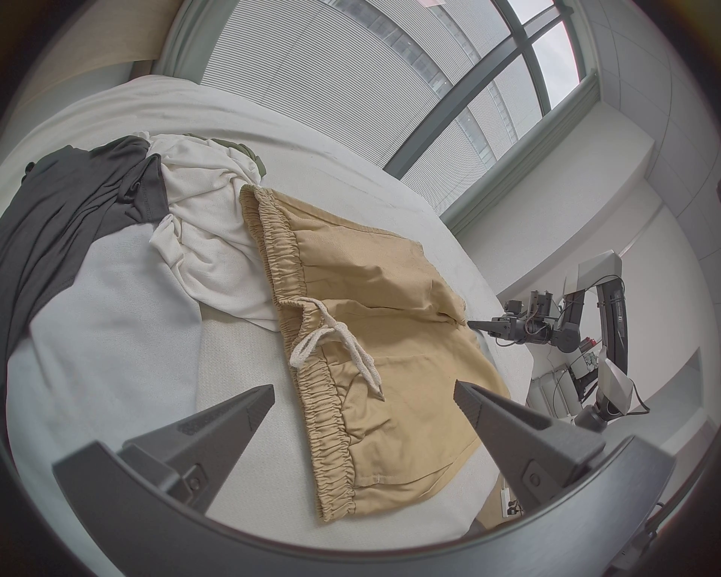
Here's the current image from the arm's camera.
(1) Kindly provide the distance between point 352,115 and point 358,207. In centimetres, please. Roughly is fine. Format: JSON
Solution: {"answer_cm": 99}
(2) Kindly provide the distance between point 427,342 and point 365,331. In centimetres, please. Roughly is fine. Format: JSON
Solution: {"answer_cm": 13}
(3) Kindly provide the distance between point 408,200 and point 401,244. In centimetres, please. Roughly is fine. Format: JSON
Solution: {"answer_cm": 62}
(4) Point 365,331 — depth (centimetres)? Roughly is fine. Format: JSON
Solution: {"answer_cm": 23}
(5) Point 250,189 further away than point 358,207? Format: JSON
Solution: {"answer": false}
